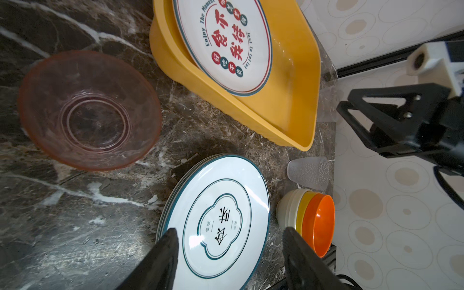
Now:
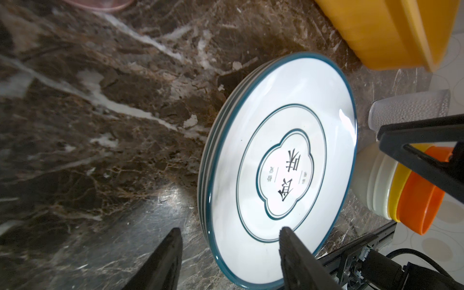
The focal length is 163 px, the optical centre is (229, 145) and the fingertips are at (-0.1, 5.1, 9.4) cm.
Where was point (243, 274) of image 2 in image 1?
out of view
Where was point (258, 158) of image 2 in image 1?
[198, 217]
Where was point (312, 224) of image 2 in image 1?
[244, 261]
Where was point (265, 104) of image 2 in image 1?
[203, 181]
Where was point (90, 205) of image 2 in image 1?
[82, 264]
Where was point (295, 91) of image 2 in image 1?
[222, 172]
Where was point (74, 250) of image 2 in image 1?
out of view
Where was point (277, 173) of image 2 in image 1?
[213, 225]
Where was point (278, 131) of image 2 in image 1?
[212, 197]
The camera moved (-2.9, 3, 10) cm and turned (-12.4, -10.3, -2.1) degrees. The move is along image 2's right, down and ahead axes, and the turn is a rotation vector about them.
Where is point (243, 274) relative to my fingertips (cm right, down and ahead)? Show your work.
In image 1: out of view, so can't triangulate
Depth: about 13.3 cm
Right of the camera: about 1.2 cm
Down from the camera: about 9.9 cm
From the fingertips = (right, down, depth) - fingertips = (1.2, 9.9, 13.3) - (-0.1, 5.1, 9.4) = (1.3, 4.8, 3.9) cm
Between the fingers? no
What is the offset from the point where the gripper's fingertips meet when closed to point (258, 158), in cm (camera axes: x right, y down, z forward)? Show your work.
In image 1: (198, 217)
Lens distortion: small
Without the rotation = (198, 217) rotated by (12.4, 10.3, 2.1) degrees = (227, 176)
Disparity in x = 227 - 258 = -31 px
Pixels from centre = 227 - 229 = -2 px
Depth = (focal length * move right - pixels from centre * move ahead) / disparity = (163 * (-2.9) - (-2) * 10) / (-31) = (-472.7 - (-20)) / (-31) = -452.7 / (-31) = 14.6 cm
Right of the camera = (x - centre x) * depth / focal length = (258 - 229) * 14.6 / 163 = 2.6 cm
Down from the camera = (y - centre y) * depth / focal length = (158 - 145) * 14.6 / 163 = 1.2 cm
From the fingertips = (right, down, depth) - fingertips = (2.6, 1.2, 14.6) - (-0.1, 5.1, 9.4) = (2.7, -3.9, 5.2) cm
Between the fingers? no
